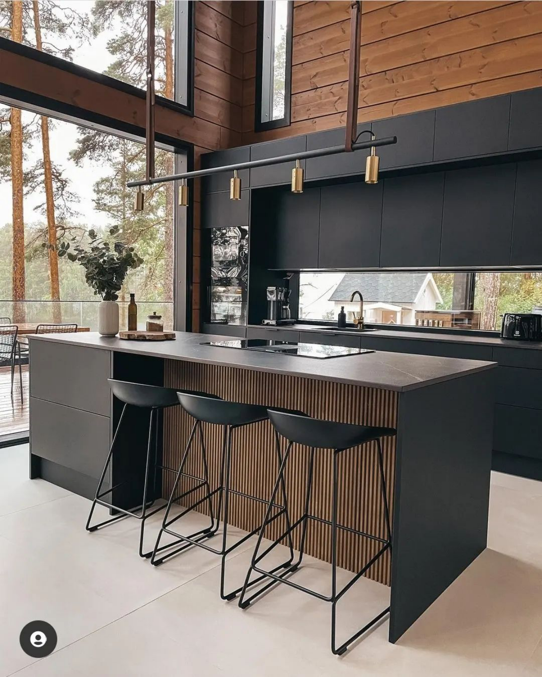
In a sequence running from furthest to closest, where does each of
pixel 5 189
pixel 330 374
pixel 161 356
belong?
pixel 5 189, pixel 161 356, pixel 330 374

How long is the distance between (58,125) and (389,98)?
9.22 feet

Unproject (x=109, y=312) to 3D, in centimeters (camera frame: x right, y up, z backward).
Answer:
(-103, 16, -337)

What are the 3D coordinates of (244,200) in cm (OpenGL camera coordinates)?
(-26, 134, -517)

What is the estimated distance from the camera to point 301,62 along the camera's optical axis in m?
5.28

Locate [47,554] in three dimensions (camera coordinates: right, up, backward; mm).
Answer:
(-1036, -1002, -2461)

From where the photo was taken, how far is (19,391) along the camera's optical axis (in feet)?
14.5

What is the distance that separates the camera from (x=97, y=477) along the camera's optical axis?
118 inches

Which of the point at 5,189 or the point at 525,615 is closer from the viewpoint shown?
the point at 525,615

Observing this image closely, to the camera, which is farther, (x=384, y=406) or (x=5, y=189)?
(x=5, y=189)

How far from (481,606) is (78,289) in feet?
12.4

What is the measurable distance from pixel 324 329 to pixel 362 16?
2.91 m

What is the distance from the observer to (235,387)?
284 centimetres

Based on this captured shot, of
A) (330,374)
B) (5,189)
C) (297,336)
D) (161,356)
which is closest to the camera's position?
(330,374)

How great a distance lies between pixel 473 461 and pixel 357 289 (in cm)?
286

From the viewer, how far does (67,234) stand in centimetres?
445

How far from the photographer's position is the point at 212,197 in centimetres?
543

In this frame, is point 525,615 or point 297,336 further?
point 297,336

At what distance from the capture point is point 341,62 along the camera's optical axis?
4992 mm

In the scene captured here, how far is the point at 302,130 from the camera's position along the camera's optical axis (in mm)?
5285

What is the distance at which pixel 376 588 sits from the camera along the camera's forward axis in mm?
2275

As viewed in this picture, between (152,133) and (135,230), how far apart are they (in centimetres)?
198

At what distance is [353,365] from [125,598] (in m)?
1.34
